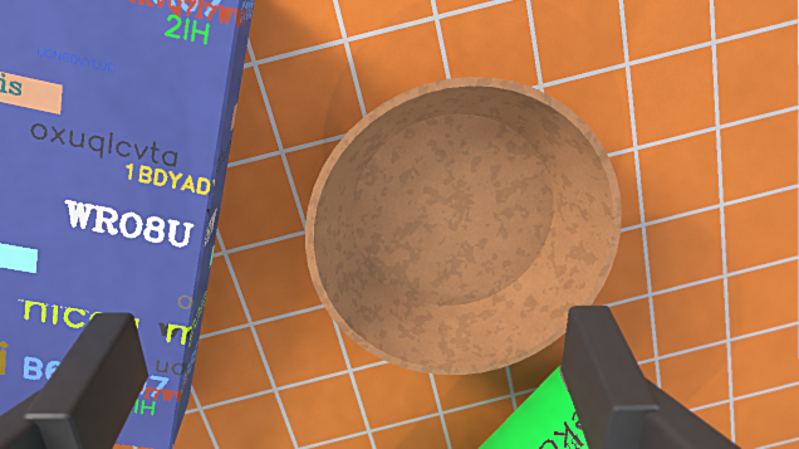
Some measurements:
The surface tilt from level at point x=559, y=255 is 59°.
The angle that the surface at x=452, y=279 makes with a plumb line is 90°.
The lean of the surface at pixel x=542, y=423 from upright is 2°.
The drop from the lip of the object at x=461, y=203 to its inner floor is 18 mm.
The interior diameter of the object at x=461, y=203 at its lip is 79 mm.
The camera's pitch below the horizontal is 68°.
